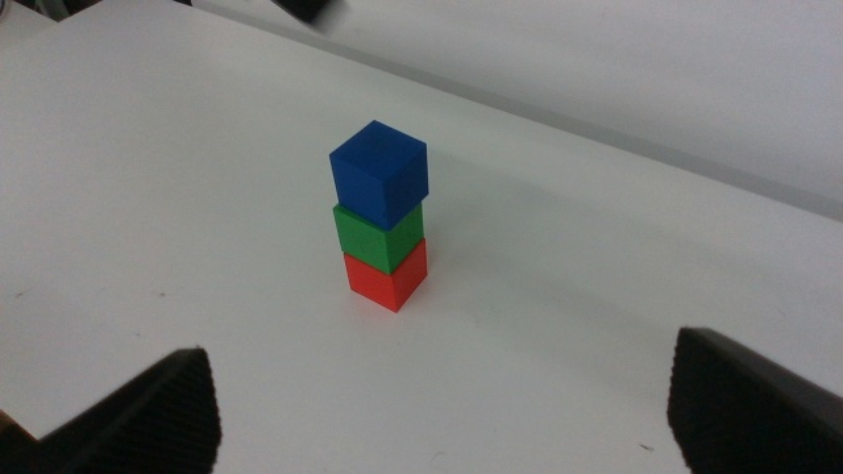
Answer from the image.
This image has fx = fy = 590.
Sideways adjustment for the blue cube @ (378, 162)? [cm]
3.6 cm left
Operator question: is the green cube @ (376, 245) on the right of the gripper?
No
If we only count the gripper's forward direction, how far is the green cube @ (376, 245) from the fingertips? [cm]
32.0 cm
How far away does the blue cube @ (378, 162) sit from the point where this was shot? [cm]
41.6 cm
